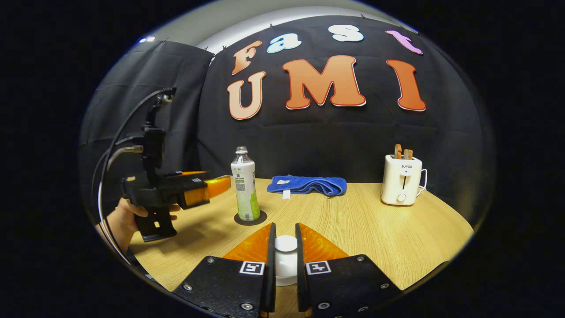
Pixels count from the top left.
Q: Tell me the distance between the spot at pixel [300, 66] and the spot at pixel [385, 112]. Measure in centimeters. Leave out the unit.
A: 47.8
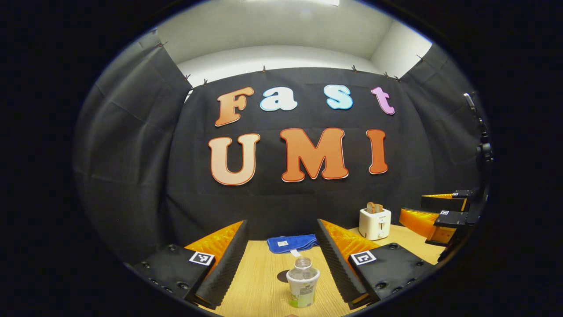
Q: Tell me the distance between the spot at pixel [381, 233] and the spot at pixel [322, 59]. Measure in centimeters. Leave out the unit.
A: 171.6
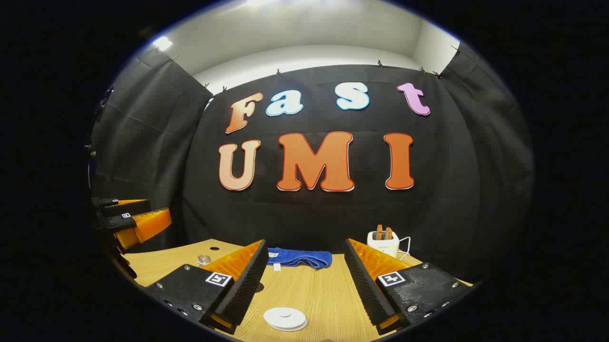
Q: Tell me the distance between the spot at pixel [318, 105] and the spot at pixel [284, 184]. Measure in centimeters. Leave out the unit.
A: 54.1
